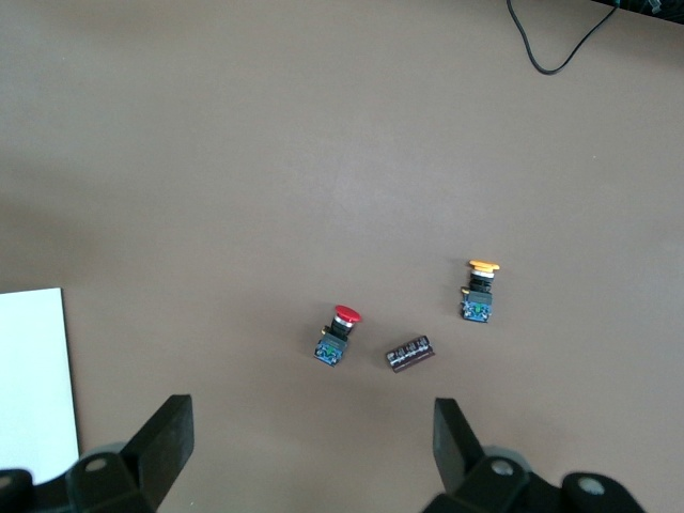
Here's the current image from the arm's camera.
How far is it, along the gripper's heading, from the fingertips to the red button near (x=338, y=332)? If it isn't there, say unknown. 39.8 cm from the fingertips.
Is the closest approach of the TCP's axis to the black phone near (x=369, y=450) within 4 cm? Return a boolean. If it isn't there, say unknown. unknown
